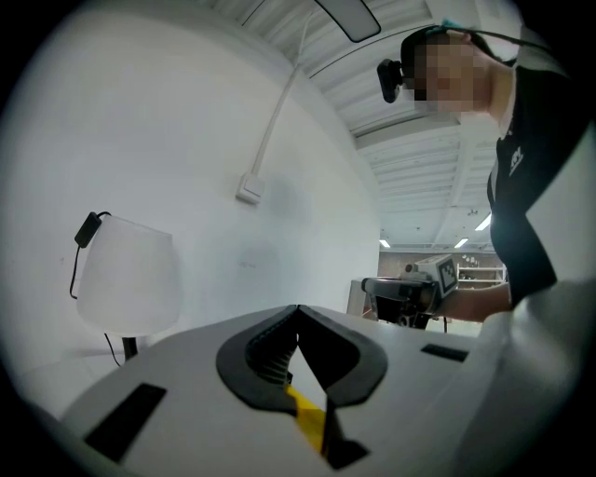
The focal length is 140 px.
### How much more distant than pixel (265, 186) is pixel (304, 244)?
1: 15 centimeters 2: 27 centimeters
1

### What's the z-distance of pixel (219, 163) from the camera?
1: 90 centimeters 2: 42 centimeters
2

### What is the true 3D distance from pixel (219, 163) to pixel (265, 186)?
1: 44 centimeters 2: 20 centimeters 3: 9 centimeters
2

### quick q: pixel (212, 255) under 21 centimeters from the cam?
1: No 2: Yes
1

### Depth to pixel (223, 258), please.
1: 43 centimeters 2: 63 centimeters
1

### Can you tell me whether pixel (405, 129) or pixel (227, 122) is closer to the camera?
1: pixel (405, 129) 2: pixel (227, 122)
2

